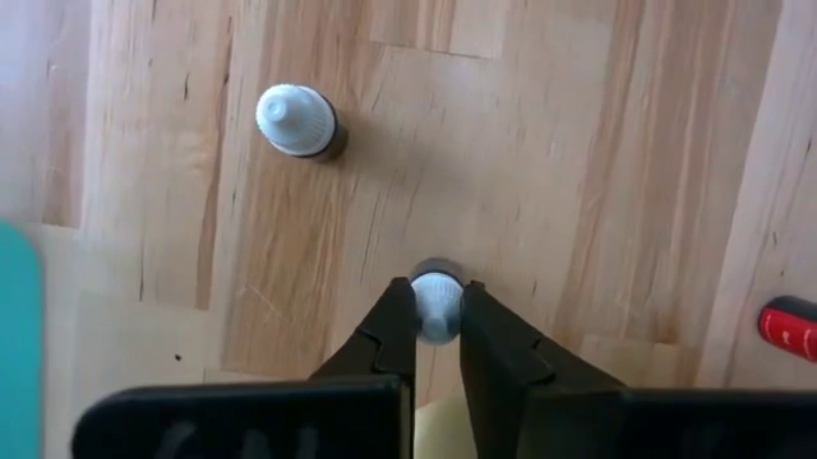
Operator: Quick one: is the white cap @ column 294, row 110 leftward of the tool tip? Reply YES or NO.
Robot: YES
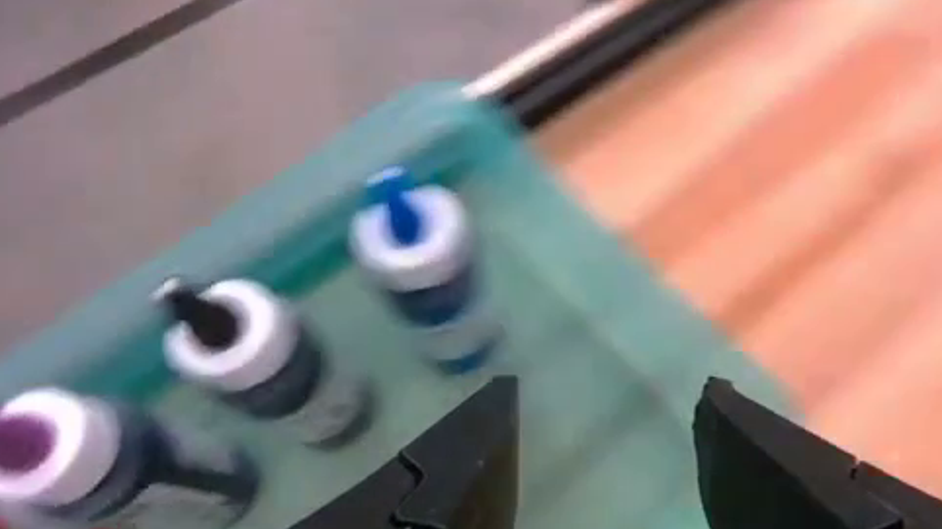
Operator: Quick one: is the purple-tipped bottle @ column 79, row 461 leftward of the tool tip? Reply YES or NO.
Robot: YES
